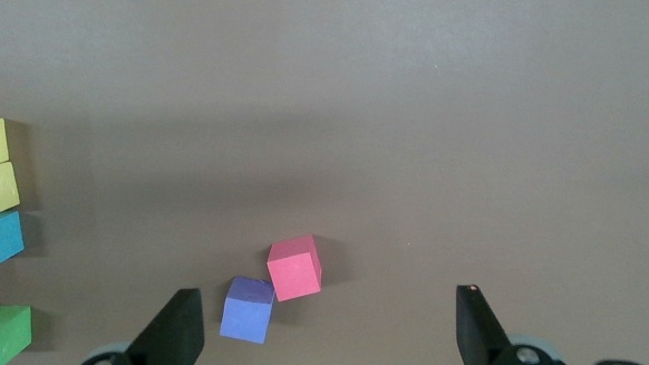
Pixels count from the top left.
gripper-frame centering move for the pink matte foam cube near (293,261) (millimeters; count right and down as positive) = [-73, 155]
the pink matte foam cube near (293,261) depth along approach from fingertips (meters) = 0.393
